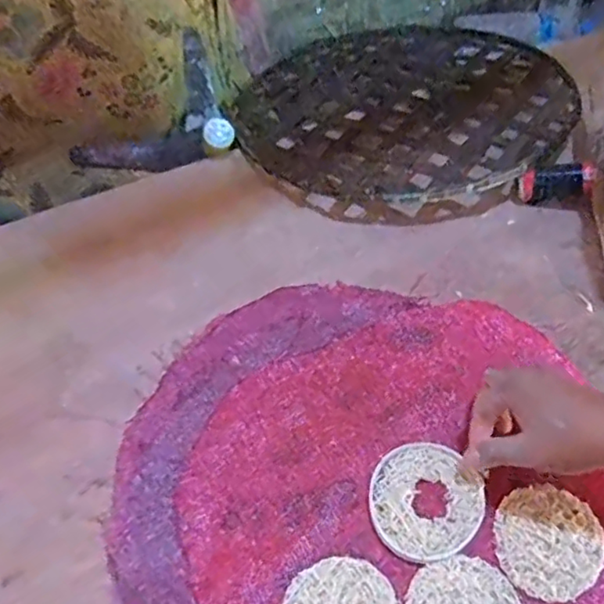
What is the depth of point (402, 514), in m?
0.469
